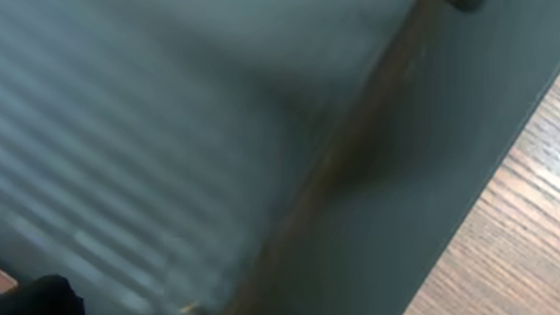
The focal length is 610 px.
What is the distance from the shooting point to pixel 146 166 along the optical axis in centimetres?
35.3

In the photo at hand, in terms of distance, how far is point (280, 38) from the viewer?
12.67 inches

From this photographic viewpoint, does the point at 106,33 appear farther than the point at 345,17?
Yes

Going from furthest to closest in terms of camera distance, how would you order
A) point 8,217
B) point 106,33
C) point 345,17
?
point 8,217, point 106,33, point 345,17

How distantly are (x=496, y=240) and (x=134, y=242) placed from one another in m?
0.198

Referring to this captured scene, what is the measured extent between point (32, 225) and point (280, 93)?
15.8cm

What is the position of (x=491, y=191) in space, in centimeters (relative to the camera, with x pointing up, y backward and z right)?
(-1.9, -32.3, 11.5)

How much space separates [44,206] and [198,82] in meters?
0.113

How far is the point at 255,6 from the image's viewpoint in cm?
32.2

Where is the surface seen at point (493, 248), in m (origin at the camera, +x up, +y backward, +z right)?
(-0.050, -0.326, 0.116)

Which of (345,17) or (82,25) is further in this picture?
(82,25)

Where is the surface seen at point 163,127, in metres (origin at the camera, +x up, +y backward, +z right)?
(0.017, -0.346, -0.060)

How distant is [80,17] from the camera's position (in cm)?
34.8

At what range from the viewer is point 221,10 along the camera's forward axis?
0.327 meters

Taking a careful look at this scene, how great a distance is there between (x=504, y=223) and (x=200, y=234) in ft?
0.541

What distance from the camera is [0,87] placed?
366 mm

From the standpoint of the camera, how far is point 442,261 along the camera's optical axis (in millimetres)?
334

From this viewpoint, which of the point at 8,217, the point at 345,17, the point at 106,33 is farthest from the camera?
the point at 8,217

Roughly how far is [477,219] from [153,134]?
0.181 metres

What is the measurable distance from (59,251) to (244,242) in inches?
4.14

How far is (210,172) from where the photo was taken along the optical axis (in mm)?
344

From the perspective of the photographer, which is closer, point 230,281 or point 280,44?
point 280,44

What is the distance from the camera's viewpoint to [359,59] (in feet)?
1.028
